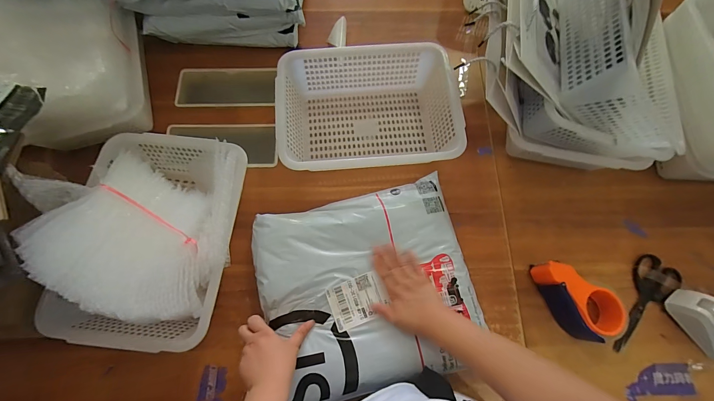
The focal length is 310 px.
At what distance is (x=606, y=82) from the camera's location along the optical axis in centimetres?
44.8

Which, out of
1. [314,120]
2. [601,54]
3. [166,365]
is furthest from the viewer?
[314,120]

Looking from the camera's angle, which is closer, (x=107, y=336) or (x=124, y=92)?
(x=107, y=336)

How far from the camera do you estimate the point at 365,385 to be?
49.3cm

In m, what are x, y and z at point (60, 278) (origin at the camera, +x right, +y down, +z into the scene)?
(-0.376, 0.099, 0.389)

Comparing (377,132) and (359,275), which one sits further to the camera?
(377,132)

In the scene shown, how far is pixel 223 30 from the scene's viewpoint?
70.2cm

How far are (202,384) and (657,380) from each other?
803 mm

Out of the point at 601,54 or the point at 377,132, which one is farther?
the point at 377,132

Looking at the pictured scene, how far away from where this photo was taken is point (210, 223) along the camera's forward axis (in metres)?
0.487

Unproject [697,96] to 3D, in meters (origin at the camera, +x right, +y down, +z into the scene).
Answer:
(0.609, -0.186, 0.549)

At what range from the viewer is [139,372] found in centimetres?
53.0

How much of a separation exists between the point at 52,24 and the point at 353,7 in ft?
1.997

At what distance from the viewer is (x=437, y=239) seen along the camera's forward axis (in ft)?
1.816

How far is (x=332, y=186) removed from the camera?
2.135 ft

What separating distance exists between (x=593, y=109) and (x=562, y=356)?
0.428 m

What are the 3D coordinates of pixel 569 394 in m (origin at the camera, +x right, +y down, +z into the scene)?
(0.220, 0.201, 0.317)

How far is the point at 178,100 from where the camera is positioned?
705mm

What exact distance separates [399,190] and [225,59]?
0.646 m

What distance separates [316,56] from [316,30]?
19.5 cm

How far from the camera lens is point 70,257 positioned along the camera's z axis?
1.317 ft

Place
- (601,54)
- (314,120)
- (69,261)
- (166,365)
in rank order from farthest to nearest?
(314,120)
(166,365)
(601,54)
(69,261)

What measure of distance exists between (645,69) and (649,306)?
0.462m
